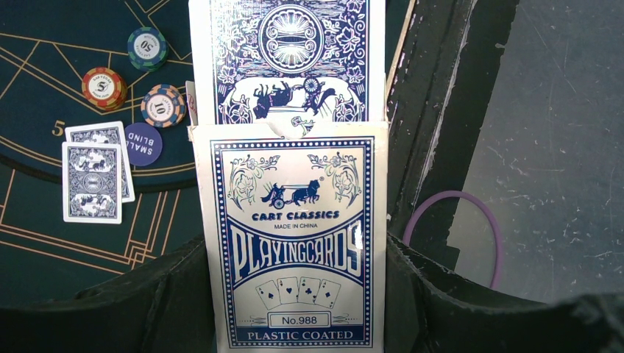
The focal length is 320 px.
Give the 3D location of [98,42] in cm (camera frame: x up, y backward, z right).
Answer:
(14.8, -33.8, -23.7)

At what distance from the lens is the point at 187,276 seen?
0.095m

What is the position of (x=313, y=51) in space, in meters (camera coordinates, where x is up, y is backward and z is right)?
(0.043, -0.107, -0.001)

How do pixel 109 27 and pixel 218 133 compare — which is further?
pixel 109 27

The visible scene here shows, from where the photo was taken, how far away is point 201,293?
0.339ft

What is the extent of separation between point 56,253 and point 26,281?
0.150 feet

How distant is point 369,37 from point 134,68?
328 mm

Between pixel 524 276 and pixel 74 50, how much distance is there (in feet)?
1.860

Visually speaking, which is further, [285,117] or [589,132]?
[589,132]

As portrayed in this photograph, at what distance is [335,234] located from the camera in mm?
111

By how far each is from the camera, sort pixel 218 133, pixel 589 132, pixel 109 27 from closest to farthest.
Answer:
pixel 218 133
pixel 109 27
pixel 589 132

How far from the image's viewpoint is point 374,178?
0.109 metres

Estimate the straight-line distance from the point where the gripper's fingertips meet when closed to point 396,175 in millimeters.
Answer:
236

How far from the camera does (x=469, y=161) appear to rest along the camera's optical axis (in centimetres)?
35.9

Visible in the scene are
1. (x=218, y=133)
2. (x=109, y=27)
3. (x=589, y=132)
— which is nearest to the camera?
(x=218, y=133)

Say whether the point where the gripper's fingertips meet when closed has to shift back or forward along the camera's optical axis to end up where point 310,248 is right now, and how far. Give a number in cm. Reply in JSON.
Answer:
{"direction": "back", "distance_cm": 3.7}

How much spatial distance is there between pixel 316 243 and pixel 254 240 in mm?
22

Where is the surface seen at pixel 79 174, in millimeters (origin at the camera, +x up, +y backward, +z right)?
(5, -342, -260)

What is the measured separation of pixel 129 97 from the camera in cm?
34.3

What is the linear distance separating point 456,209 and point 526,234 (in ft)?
0.296

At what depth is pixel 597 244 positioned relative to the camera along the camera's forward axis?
0.370 metres

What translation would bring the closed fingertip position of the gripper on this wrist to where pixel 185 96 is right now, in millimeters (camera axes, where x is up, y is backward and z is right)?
(115, -197, -137)

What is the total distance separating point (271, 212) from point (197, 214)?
272 millimetres

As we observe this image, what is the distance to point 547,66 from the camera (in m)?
0.359

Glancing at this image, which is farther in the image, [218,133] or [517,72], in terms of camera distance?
[517,72]

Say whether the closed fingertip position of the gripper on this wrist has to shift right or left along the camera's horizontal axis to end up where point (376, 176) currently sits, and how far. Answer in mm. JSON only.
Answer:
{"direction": "right", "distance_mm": 28}

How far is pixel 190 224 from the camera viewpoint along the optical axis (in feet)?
1.158
